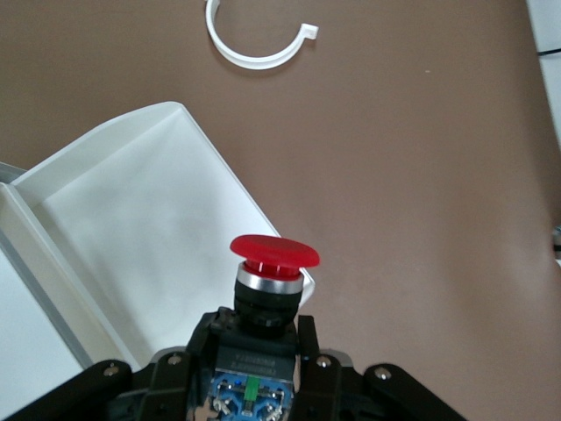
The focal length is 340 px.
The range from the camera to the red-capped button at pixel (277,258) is 5.5 inches.
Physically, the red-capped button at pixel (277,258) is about 1.5 inches in length.
